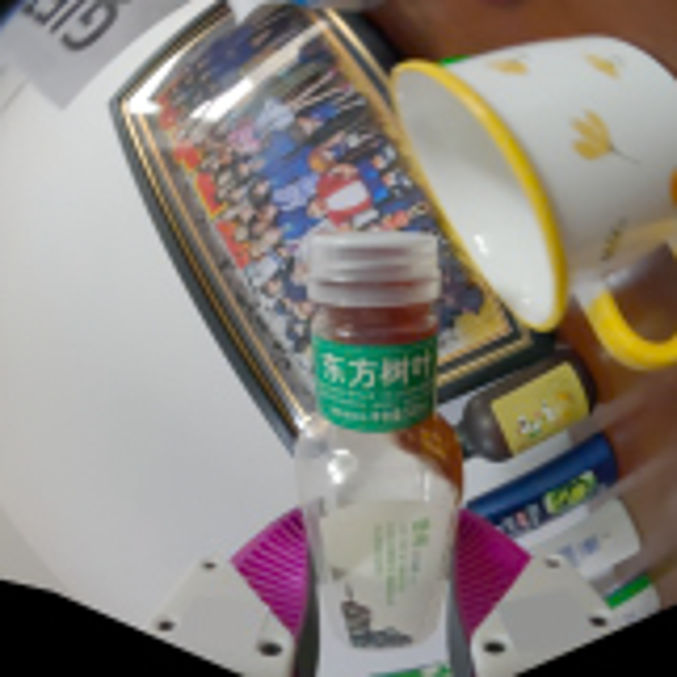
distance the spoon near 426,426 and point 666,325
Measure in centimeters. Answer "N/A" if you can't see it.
N/A
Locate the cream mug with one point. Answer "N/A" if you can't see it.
552,157
